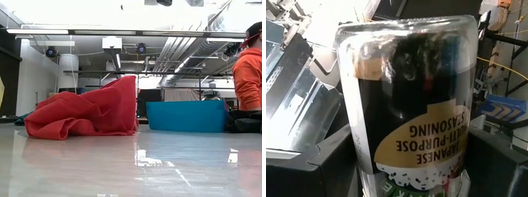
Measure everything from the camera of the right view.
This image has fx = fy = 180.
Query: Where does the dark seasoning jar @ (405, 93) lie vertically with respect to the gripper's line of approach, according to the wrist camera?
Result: up 34 mm
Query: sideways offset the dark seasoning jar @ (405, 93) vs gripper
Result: left 6 mm
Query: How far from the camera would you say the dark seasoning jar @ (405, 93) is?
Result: 66 mm
